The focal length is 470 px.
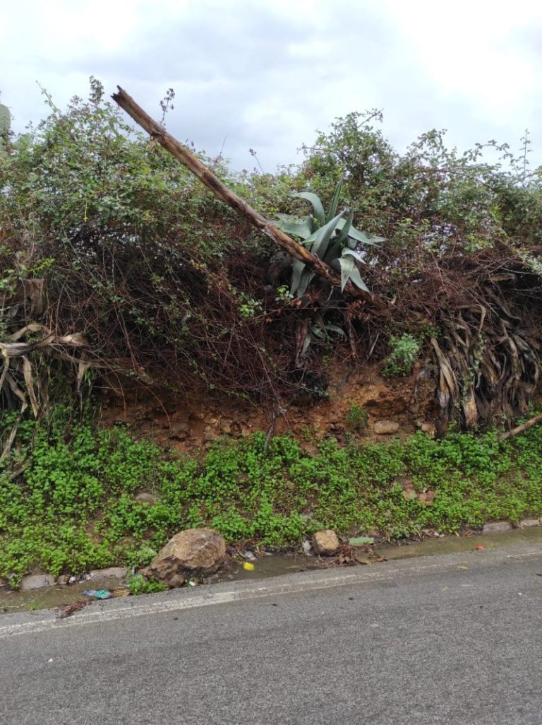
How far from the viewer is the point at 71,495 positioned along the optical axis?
443cm

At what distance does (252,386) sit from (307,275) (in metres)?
1.37

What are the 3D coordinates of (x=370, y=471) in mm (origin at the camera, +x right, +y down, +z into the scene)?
(1092, 1192, 5098)

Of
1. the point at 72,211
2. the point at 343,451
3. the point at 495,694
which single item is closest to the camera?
the point at 495,694

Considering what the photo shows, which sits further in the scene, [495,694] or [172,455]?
[172,455]

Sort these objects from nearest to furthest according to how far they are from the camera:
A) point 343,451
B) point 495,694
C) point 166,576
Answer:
point 495,694 → point 166,576 → point 343,451

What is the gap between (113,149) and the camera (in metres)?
4.59

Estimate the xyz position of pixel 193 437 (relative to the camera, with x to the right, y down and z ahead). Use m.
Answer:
(-0.88, 0.85, 5.24)

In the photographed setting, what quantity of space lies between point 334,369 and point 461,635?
334 cm

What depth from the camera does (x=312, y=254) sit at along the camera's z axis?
496 cm

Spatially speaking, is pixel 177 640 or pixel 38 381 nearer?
pixel 177 640

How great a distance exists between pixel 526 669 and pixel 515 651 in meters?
0.17

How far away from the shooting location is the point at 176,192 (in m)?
4.57

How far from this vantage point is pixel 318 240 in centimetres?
500

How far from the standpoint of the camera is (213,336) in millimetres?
4961

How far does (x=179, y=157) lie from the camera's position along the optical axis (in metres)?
4.25

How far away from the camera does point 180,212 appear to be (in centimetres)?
464

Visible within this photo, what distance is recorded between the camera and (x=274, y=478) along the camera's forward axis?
16.0 feet

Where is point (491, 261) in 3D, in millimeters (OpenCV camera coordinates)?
(2883, -1315, 6094)

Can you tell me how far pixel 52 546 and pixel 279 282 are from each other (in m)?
3.47

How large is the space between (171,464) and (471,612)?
301 centimetres

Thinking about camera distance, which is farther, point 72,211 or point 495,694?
point 72,211

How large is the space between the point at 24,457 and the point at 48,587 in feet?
4.80
